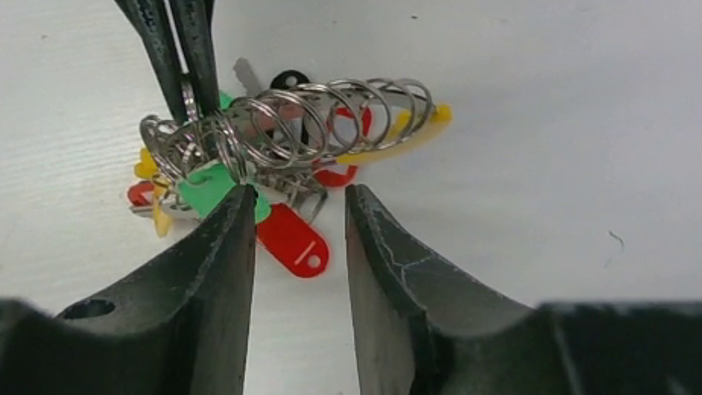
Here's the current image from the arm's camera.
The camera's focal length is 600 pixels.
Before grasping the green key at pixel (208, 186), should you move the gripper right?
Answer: No
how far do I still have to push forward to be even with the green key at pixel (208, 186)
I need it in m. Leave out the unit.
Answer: 0.02
